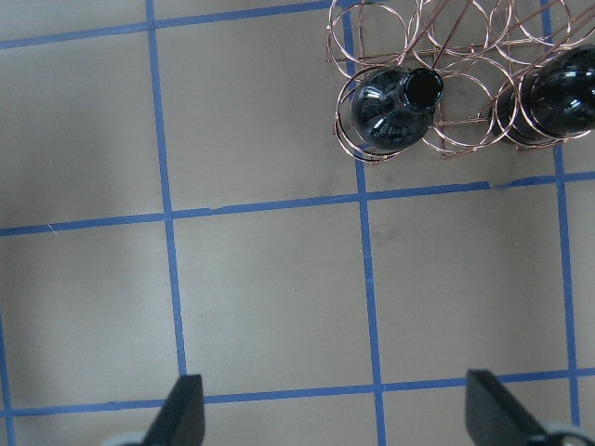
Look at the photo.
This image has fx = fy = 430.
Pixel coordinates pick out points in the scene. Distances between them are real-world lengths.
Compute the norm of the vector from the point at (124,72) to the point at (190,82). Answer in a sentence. Measured in 3D, the distance from the point at (124,72) to the point at (190,82) is 85 mm.
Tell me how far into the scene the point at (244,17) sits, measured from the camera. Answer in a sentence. The depth of the point at (244,17) is 528 mm.
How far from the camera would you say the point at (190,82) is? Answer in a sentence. Looking through the camera, the point at (190,82) is about 534 mm away.
